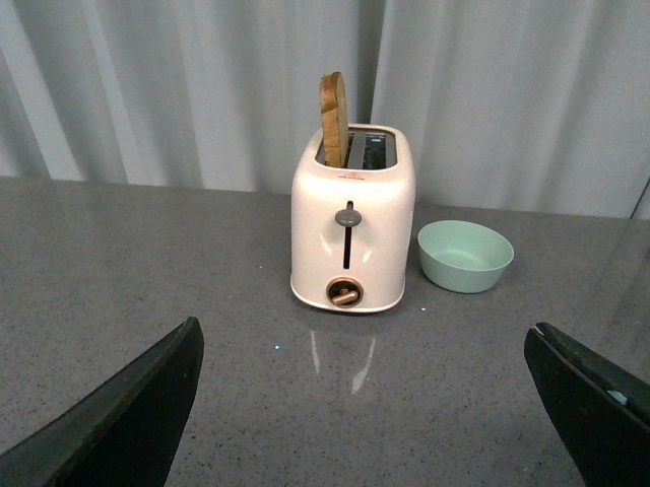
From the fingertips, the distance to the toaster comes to 274 mm.
